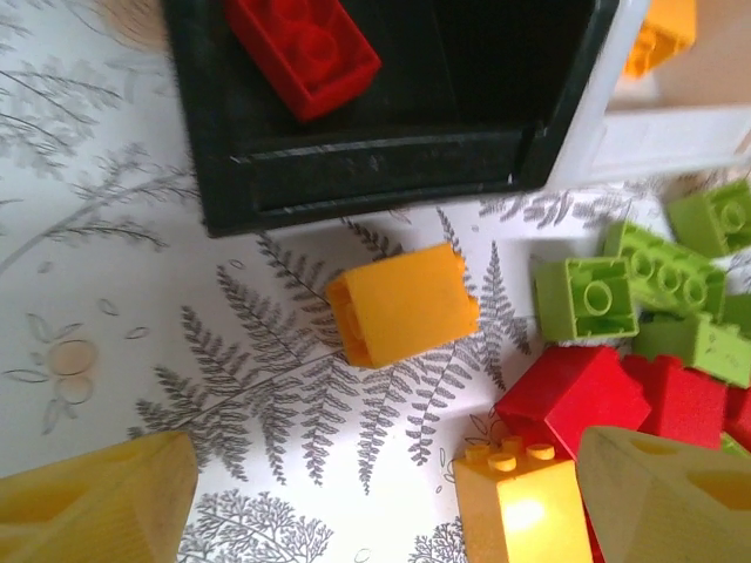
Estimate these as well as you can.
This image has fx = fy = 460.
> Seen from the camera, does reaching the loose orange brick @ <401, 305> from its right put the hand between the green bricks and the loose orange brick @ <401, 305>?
yes
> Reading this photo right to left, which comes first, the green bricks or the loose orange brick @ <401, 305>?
the green bricks
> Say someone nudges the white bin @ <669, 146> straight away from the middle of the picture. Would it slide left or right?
right
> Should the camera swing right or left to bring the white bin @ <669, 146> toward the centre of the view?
right
